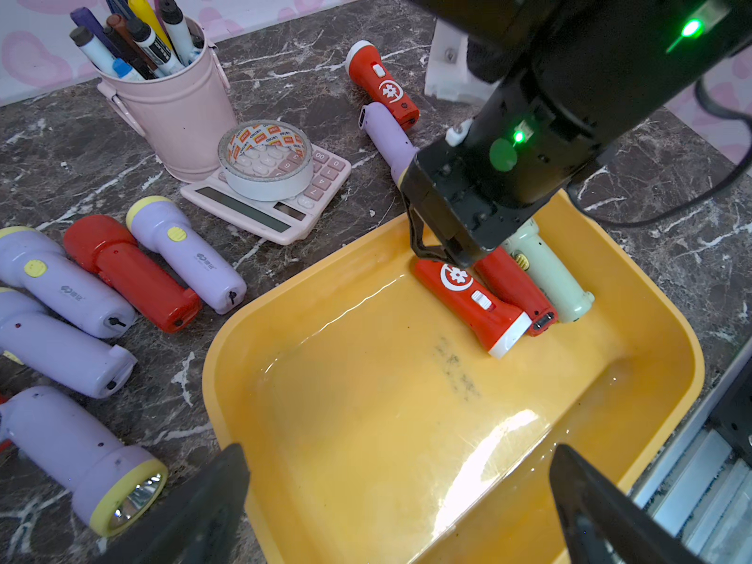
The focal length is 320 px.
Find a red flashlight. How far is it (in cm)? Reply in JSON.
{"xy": [102, 245], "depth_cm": 27.6}
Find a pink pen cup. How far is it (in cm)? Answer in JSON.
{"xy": [177, 110], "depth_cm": 28.1}
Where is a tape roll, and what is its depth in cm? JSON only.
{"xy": [264, 149], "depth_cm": 36.0}
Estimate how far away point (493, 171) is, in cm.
16.5
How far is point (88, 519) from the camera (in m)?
0.200
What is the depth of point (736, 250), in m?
0.403
